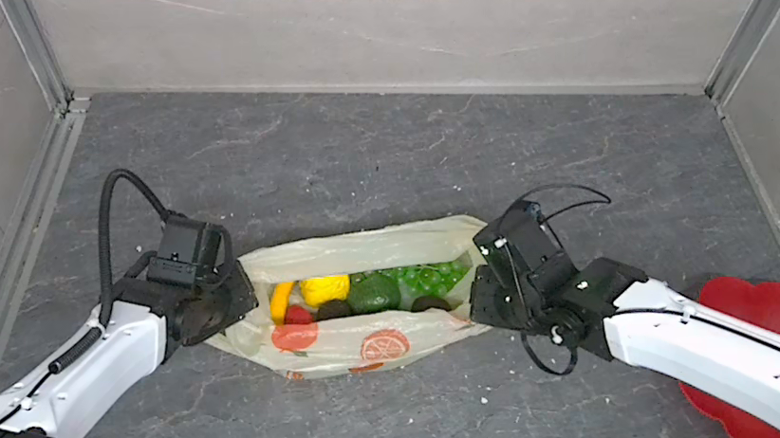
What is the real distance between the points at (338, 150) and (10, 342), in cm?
55.3
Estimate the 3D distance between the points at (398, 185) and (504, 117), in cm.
24.4
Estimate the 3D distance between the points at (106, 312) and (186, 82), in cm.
72.9
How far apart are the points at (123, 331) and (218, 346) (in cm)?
30.2
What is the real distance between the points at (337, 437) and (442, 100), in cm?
60.1
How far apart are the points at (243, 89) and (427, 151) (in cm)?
35.5
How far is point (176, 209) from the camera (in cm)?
107.4
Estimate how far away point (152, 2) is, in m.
1.12
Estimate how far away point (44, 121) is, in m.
1.25
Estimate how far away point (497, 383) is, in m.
0.90
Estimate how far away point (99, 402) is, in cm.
53.3
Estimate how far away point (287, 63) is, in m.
1.23
